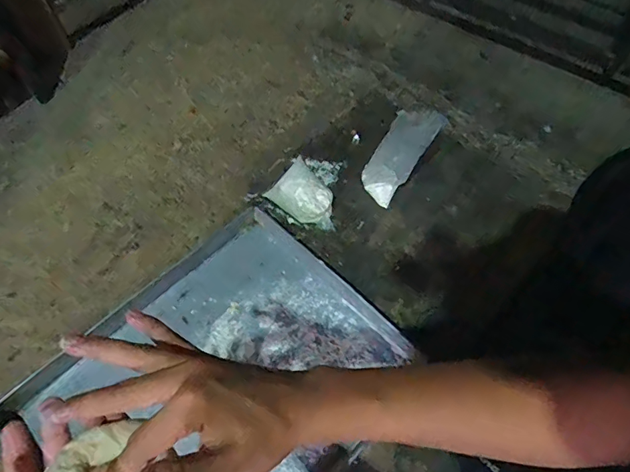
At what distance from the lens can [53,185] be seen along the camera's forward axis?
3.096ft

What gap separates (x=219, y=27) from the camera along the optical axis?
128.5 cm

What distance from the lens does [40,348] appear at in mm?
764

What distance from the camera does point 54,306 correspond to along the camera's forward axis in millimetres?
803

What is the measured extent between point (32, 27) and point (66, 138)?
28.8cm

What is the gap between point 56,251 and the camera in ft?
2.83

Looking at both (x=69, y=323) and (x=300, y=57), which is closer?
(x=69, y=323)

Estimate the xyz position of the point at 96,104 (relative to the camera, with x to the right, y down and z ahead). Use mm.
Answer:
(-513, -309, 1063)

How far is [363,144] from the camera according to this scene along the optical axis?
100.2cm

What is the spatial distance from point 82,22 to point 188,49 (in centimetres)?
26.1

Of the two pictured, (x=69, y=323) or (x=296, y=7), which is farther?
(x=296, y=7)

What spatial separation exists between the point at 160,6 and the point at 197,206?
0.71 m

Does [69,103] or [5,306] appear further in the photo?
[69,103]

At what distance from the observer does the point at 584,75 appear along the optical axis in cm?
109.9

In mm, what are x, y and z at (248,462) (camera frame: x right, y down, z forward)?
(-42, 143, 286)

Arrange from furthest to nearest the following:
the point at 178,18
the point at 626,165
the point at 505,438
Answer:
the point at 178,18
the point at 626,165
the point at 505,438

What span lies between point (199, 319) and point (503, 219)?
0.61m

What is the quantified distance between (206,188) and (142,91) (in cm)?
36.4

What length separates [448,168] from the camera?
36.93 inches

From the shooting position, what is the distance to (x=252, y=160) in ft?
3.16

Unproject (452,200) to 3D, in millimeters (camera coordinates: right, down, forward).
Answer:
(279, -71, 917)

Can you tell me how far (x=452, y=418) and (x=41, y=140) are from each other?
104.8cm

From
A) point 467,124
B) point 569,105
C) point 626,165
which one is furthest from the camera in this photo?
point 569,105
